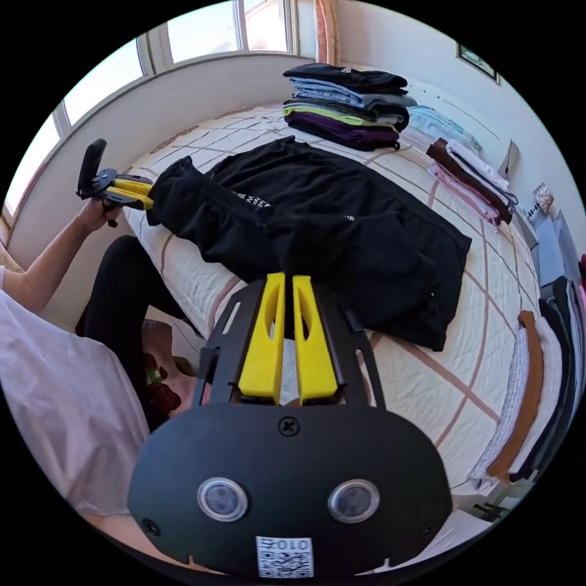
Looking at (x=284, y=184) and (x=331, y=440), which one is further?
(x=284, y=184)

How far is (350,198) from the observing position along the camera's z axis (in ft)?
0.777

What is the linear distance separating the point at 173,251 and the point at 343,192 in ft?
1.001

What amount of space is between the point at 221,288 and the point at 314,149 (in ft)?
1.302

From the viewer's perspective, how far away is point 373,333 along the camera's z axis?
18.6 centimetres

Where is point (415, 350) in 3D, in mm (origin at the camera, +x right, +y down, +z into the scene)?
(150, 63, 173)

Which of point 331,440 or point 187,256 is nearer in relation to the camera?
point 331,440

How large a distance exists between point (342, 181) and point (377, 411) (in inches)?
12.72

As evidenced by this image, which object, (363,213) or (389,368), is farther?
(363,213)

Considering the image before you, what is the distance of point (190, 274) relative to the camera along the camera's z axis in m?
0.232

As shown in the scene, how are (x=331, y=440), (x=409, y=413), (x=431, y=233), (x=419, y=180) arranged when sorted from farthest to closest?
(x=419, y=180)
(x=431, y=233)
(x=409, y=413)
(x=331, y=440)

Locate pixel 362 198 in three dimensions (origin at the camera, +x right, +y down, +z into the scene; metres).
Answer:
(0.111, -0.163, 0.236)

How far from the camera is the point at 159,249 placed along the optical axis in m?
0.262

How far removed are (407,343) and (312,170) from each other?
325 millimetres

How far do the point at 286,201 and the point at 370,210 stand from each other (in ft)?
0.439

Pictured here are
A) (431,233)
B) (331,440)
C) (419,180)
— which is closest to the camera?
(331,440)

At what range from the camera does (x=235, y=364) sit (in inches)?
2.60

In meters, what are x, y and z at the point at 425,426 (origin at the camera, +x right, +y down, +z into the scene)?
(0.160, 0.156, 0.135)

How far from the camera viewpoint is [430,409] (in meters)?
0.143

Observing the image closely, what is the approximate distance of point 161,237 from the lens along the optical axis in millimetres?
265

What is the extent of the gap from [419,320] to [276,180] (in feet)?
1.009

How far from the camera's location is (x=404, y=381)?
6.37 inches

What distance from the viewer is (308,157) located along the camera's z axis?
289 mm
